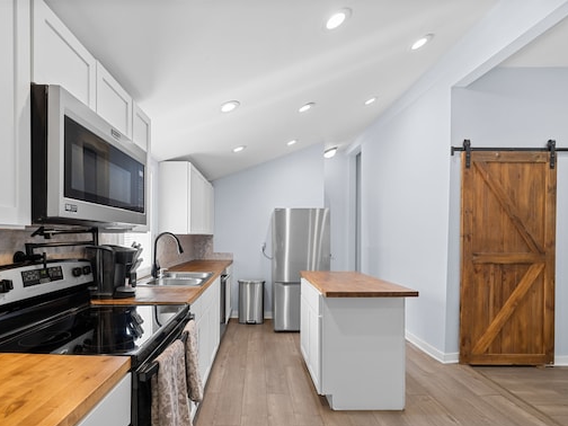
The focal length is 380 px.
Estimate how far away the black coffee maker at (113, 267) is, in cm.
210.4
